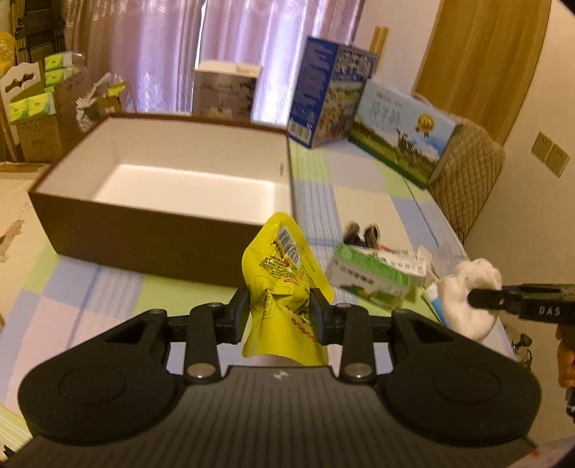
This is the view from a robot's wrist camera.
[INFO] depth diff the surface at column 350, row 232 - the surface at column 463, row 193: -0.435 m.
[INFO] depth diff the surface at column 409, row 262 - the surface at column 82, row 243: 0.076 m.
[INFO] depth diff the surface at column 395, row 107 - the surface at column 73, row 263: 0.311 m.
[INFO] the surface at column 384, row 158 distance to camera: 0.695 m.
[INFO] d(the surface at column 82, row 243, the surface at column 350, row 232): 0.391 m.
